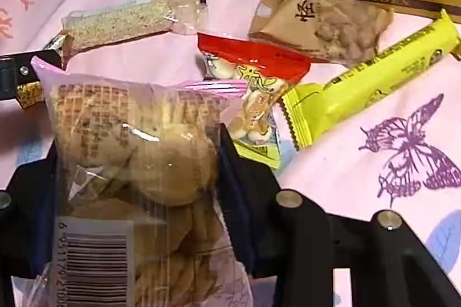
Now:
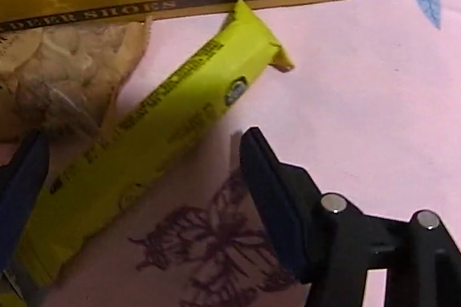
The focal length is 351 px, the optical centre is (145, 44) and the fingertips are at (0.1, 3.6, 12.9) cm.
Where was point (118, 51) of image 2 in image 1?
[376, 20]
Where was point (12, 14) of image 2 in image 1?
out of view
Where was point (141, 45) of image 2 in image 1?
[387, 21]
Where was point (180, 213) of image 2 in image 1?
[391, 120]
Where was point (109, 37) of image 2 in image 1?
[371, 12]
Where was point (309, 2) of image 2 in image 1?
out of view
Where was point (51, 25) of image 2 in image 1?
out of view
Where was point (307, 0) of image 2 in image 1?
out of view
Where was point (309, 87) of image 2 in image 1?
out of view
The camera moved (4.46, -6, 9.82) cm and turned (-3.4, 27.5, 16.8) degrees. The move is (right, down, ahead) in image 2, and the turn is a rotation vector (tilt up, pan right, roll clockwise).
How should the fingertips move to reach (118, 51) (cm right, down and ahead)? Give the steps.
Same point in image 1: (376, 20)
Lens distortion: too large to triangulate
Depth ~ 13.7 cm
Right of the camera = (x - centre x) * depth / focal length = (118 - 145) * 13.7 / 351 = -1.1 cm
Down from the camera = (y - centre y) * depth / focal length = (51 - 44) * 13.7 / 351 = 0.3 cm
From the fingertips = (right, down, depth) - fingertips = (-1.1, 0.3, 13.7) - (0.1, 3.6, 12.9) = (-1.2, -3.3, 0.8) cm
Between the fingers? no
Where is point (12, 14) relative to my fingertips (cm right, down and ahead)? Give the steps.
Same point in image 1: out of view, so can't triangulate
Depth ~ 14.0 cm
Right of the camera ~ -5.6 cm
Down from the camera ~ -1.3 cm
From the fingertips = (right, down, depth) - fingertips = (-5.6, -1.3, 14.0) - (0.1, 3.6, 12.9) = (-5.7, -4.9, 1.1) cm
Between the fingers? no
